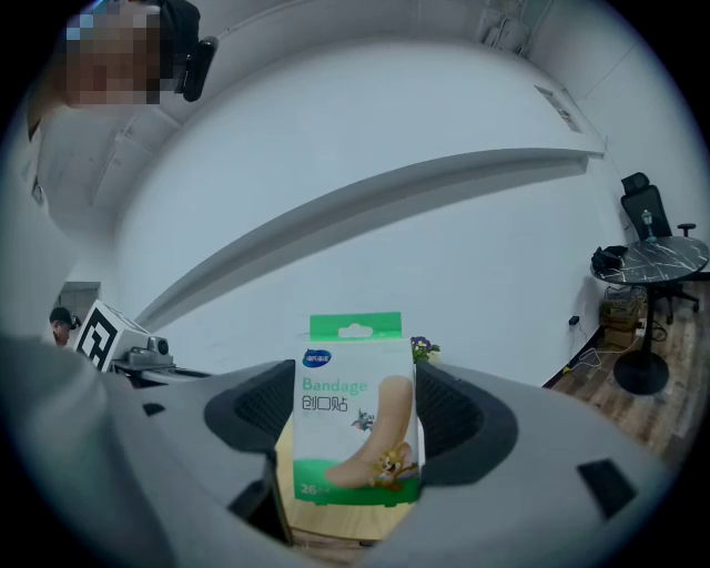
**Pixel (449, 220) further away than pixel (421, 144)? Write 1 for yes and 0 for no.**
1

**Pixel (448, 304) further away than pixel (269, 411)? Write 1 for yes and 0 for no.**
1

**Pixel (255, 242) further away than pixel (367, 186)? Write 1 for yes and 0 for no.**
1

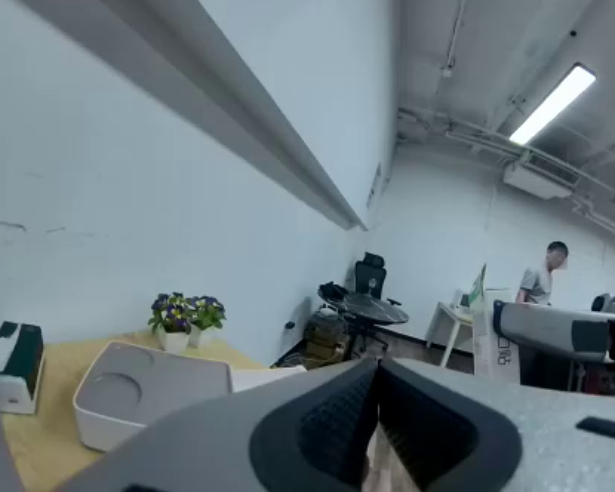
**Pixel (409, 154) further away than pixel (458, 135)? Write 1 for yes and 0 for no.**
1

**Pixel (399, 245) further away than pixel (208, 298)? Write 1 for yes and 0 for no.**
1

